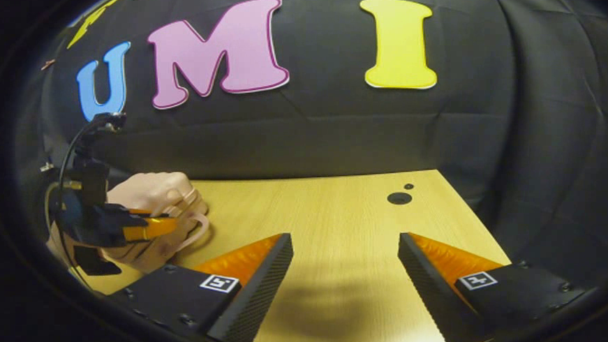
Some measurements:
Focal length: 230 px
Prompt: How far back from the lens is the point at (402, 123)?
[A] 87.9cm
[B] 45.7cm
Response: B

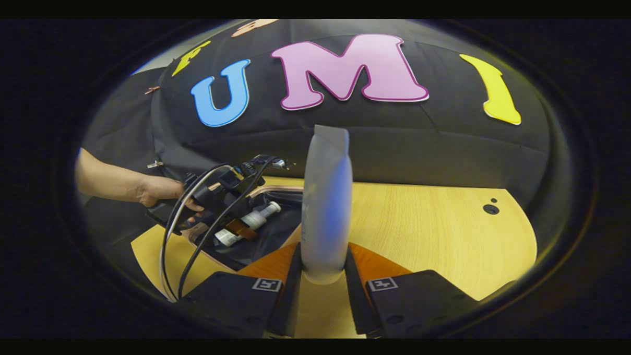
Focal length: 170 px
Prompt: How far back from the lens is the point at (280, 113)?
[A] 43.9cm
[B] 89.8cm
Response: A

